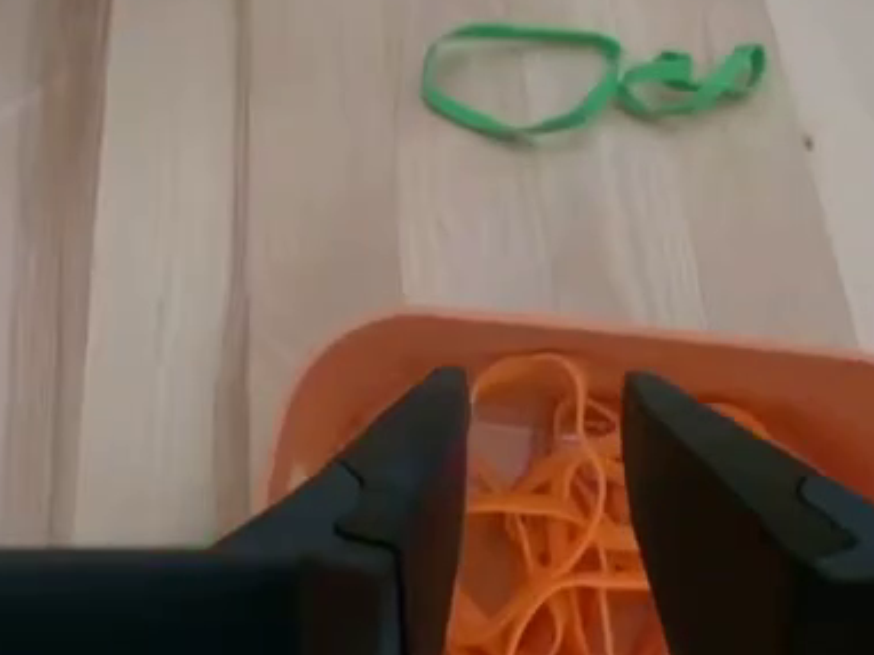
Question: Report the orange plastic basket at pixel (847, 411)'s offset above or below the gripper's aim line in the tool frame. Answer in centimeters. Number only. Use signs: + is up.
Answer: -4.0

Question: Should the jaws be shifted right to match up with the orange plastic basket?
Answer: yes

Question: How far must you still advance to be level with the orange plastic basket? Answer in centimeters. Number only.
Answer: 6.0

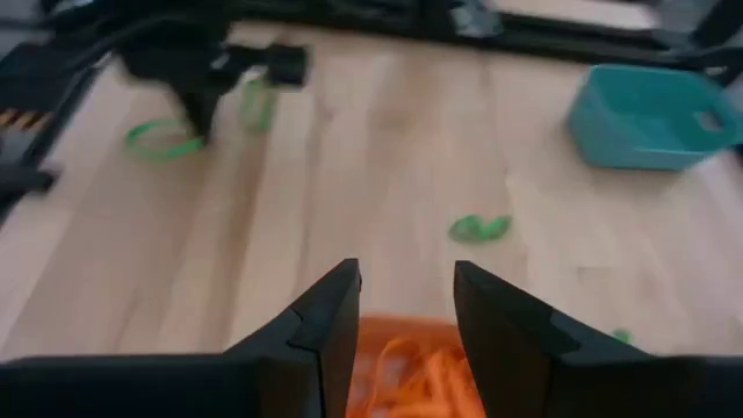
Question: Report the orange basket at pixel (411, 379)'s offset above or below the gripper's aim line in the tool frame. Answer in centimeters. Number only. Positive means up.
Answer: -12.7

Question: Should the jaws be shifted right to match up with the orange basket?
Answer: yes

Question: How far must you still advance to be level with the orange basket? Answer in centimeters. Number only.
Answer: 8.8

